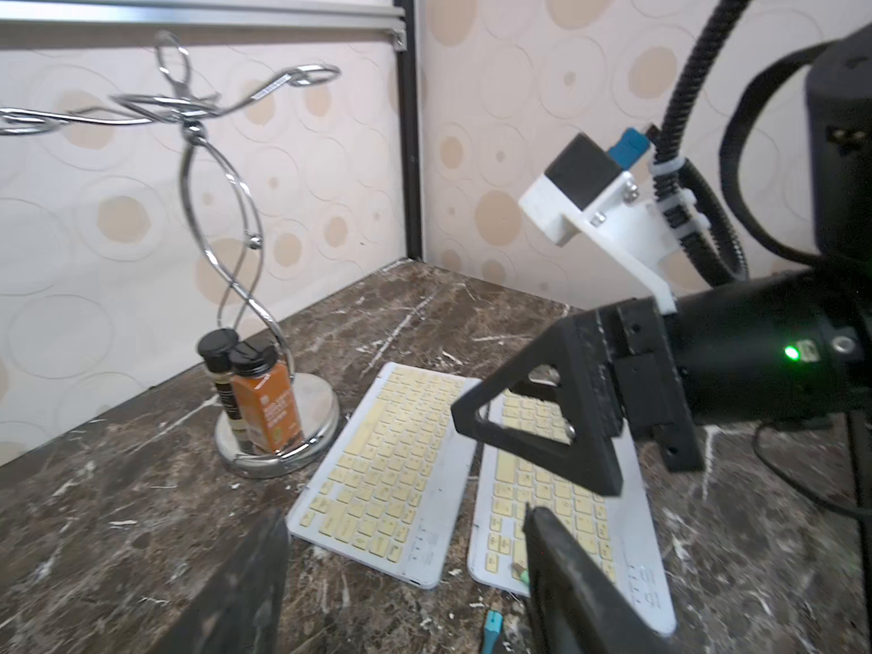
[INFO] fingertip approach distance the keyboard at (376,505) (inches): 7.2
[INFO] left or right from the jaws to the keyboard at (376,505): left
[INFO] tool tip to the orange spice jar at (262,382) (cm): 29.9
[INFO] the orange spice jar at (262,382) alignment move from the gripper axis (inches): left by 5.3 and down by 5.2
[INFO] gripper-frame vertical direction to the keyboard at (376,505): down
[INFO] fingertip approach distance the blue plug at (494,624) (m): 0.089
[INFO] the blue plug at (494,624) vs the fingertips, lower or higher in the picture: lower
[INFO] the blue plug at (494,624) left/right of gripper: right
